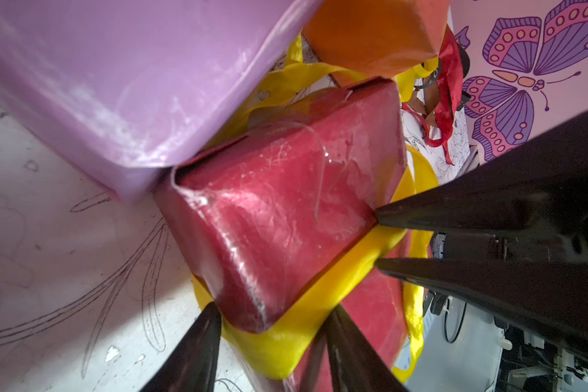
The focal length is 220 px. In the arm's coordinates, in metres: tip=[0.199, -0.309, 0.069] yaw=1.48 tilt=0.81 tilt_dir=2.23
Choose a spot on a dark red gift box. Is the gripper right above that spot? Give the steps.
Dark red gift box: pixel (277, 199)
Where the gripper would land: (274, 315)
Gap right in the image ≈ -0.012 m
Gap up in the image ≈ 0.046 m
Image right, in the arm's axes = (cos(yaw), sin(yaw)) = (cos(1.48), sin(1.48)) = (0.091, 0.996)
Image up, in the arm's axes = (-sin(yaw), cos(yaw)) = (-0.996, 0.091)
Move = gap right * image right + gap up * image up = -0.012 * (0.091, 0.996) + 0.046 * (-0.996, 0.091) = (-0.047, -0.008) m
New position = tip + move = (0.199, -0.309) + (-0.047, -0.008) = (0.152, -0.317) m
Distance to move = sqrt((-0.047)^2 + (-0.008)^2) = 0.048 m
Lined up (within 0.02 m)? 0.048 >= 0.02, so no
